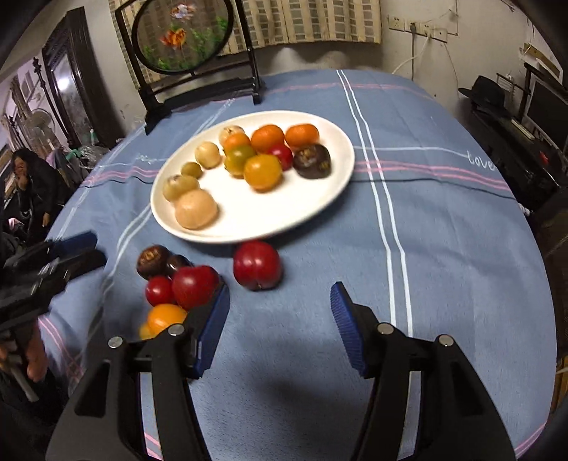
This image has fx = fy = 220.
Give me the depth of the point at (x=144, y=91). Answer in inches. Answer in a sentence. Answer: The z-distance from the camera to the point at (x=144, y=91) is 17.7 in.
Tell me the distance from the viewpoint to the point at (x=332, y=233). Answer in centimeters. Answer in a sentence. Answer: Looking through the camera, the point at (x=332, y=233) is about 19.6 cm away.
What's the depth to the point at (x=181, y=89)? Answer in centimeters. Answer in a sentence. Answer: The distance between the lens and the point at (x=181, y=89) is 102.1 cm.
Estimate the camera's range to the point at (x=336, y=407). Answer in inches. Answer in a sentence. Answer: In this image, the depth of the point at (x=336, y=407) is roughly 4.3 in.
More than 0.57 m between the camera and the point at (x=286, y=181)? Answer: no
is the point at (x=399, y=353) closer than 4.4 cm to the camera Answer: no
